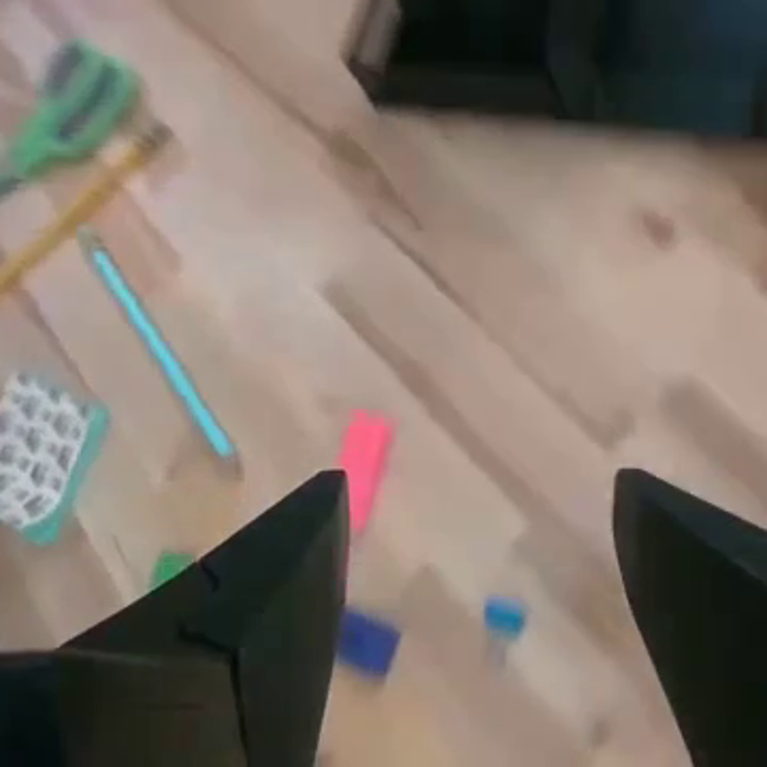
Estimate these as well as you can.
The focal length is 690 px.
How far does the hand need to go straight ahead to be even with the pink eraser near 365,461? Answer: roughly 7.2 inches
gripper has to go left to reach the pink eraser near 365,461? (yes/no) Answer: yes
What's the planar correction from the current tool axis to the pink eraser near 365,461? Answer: 1.7 inches left and 3.5 inches down
